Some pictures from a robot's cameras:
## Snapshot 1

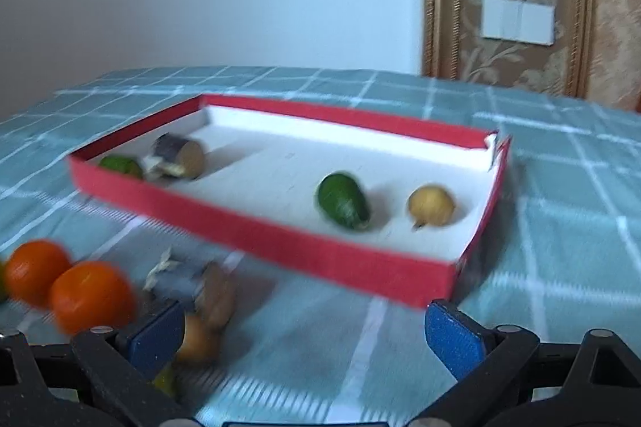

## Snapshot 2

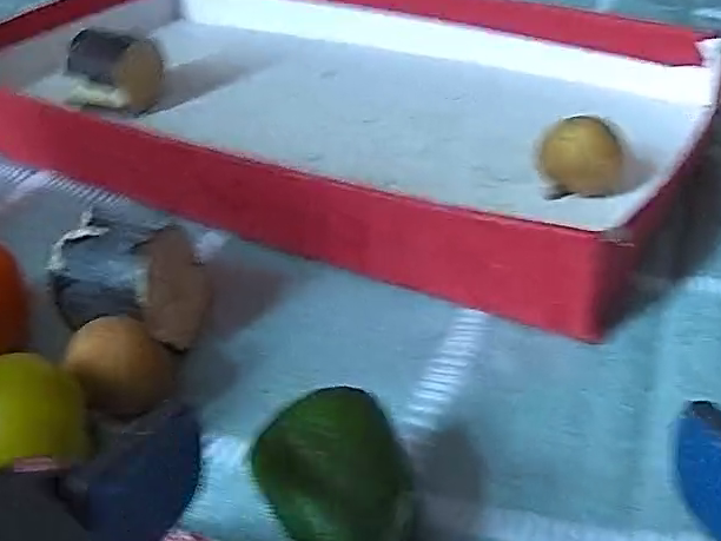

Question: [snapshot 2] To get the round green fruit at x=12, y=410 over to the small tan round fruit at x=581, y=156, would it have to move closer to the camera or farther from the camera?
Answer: Farther.

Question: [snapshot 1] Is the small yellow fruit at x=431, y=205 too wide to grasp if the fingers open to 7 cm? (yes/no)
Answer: No.

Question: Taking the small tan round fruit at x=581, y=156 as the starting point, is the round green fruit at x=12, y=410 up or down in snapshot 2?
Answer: Down.

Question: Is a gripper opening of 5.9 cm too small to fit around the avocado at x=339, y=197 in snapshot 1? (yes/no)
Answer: No.

